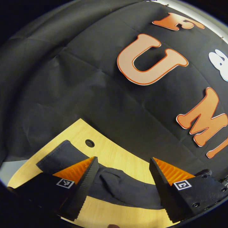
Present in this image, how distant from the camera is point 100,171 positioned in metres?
0.407

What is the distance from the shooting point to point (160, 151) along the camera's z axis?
2.064ft

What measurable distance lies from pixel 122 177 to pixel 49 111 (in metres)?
0.673

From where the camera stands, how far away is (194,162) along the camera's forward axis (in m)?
0.542

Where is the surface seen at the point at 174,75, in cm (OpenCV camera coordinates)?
(29.4, -22.1, 40.8)

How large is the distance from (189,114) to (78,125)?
0.687 meters

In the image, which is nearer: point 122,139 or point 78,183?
point 78,183

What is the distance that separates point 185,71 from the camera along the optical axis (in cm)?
37.8

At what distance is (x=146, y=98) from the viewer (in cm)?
52.0

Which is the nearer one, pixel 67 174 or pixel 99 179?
pixel 67 174

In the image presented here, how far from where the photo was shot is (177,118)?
19.28 inches

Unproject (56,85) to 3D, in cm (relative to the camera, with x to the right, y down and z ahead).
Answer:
(-37.6, -20.9, 55.7)

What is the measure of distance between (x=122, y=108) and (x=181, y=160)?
0.646 metres

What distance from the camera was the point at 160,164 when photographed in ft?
0.357

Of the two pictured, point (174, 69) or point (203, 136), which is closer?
point (174, 69)

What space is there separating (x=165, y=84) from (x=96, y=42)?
0.479m

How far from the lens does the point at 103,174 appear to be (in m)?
0.401
